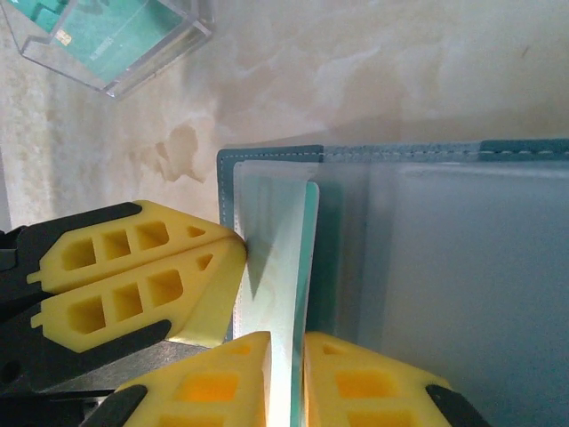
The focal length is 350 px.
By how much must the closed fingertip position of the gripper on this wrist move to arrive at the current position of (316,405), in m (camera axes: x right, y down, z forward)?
(0.005, -0.003, -0.033)

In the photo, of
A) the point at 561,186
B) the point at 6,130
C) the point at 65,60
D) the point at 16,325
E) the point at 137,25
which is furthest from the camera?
the point at 6,130

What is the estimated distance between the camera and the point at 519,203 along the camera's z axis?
0.070 metres

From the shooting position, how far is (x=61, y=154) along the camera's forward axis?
307 mm

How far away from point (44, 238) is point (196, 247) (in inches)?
1.97

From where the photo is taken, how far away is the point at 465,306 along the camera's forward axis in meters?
0.080

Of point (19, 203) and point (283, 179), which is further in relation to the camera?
point (19, 203)

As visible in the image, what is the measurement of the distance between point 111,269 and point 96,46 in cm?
11.6

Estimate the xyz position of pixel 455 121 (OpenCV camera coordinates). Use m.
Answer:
(0.041, -0.023, 0.082)

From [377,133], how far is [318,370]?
63 mm

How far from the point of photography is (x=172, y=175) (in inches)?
6.97

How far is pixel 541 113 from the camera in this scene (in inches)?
2.79

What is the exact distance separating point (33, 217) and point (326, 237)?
1.470 ft

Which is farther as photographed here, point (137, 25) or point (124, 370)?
point (137, 25)

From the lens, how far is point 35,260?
0.110m

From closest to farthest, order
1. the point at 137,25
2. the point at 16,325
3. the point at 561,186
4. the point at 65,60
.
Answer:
the point at 561,186 → the point at 16,325 → the point at 137,25 → the point at 65,60

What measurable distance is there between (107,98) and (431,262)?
0.719 ft

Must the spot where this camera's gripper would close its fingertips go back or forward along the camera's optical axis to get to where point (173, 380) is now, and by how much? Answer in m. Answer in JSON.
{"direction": "back", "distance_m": 0.027}

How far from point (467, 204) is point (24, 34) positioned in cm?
21.2

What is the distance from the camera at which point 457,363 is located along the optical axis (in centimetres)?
8.3

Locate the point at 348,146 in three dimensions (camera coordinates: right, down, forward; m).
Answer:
(0.019, -0.021, 0.103)

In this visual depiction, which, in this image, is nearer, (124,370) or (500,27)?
(500,27)

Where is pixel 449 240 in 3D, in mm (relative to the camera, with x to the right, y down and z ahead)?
(39, 5, 82)

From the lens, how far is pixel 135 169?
0.674 ft

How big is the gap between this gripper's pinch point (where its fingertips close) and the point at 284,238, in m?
0.033

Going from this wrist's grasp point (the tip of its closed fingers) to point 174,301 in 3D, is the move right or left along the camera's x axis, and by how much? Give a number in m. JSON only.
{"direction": "left", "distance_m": 0.034}

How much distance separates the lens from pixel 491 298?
0.076m
